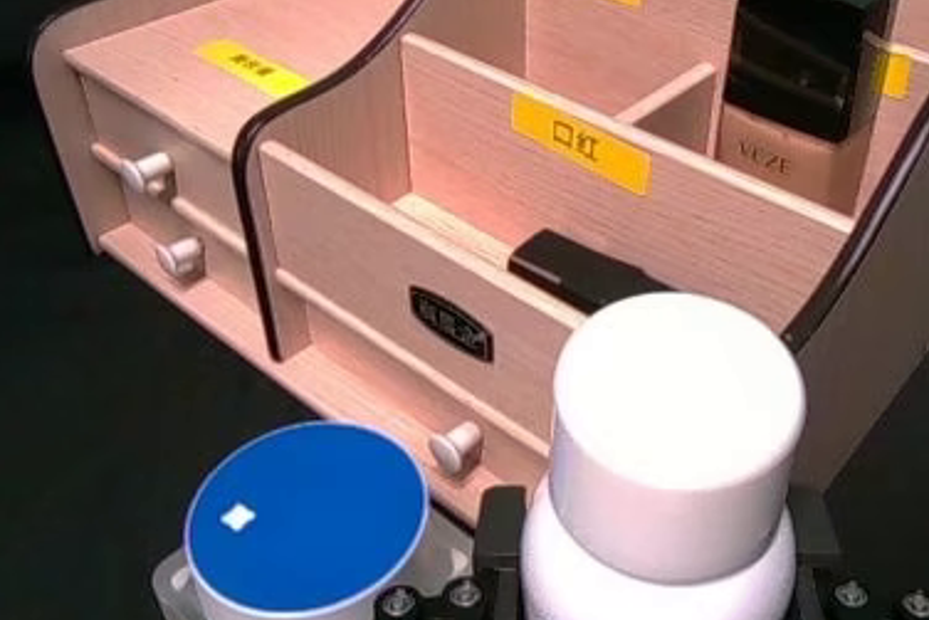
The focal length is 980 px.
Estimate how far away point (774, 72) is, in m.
0.26
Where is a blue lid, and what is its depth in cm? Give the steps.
Position in the image: (307, 519)
Endpoints: (189, 517), (426, 517)
Size in pixels = 426 − 189 = 237 px
Physical size ≈ 5.3 cm
Distance from the camera = focal length × physical size ÷ size in pixels = 980 × 5.3 ÷ 237 = 21.9 cm
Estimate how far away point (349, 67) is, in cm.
30.2
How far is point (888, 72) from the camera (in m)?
0.27
